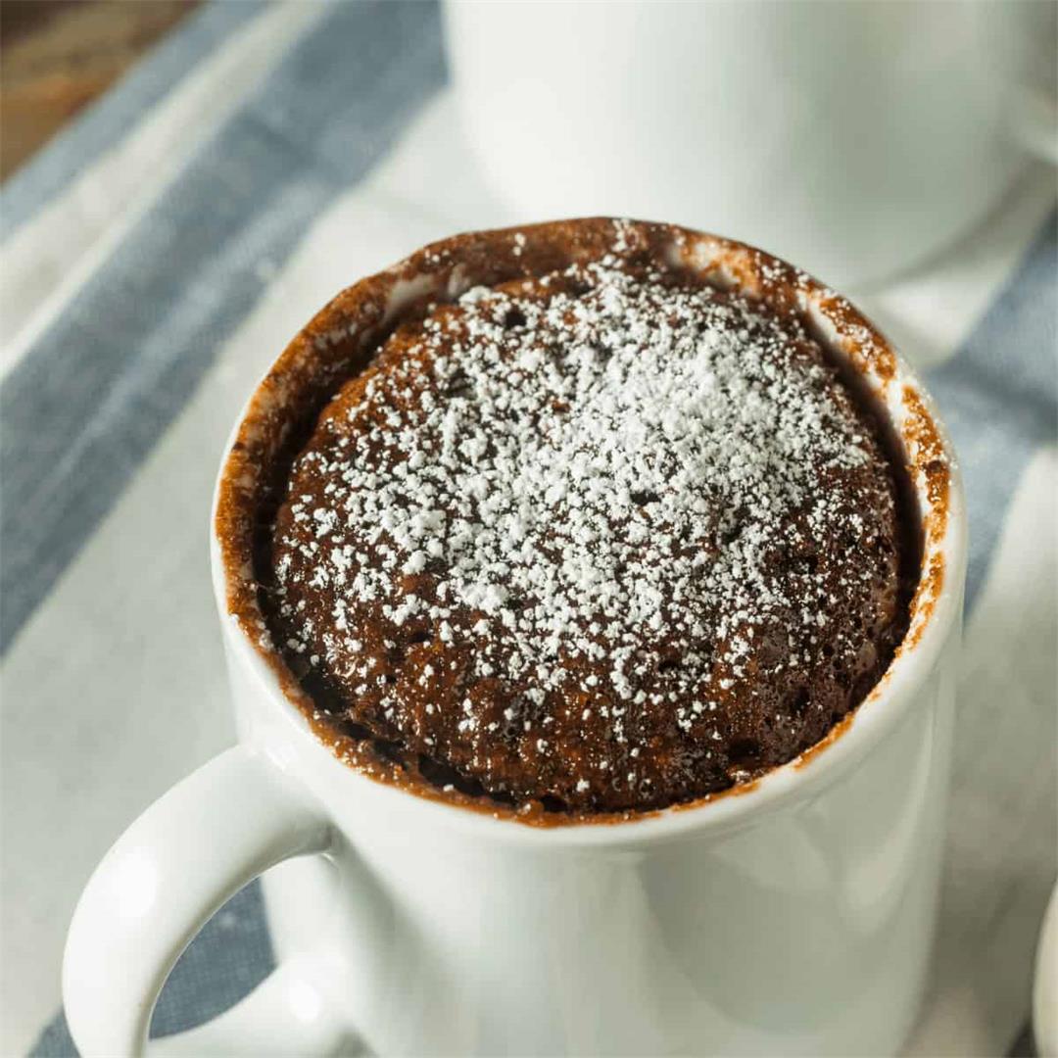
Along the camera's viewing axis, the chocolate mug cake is 27.4 cm out.
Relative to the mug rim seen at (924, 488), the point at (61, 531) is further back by 10.6 cm.
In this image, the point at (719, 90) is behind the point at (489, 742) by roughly 9.8 cm.
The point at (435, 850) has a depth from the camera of 26.2 cm.
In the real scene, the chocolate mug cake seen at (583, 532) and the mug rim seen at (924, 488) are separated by 3.9 cm, point to point.
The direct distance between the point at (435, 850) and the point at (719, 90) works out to 14.5 cm.
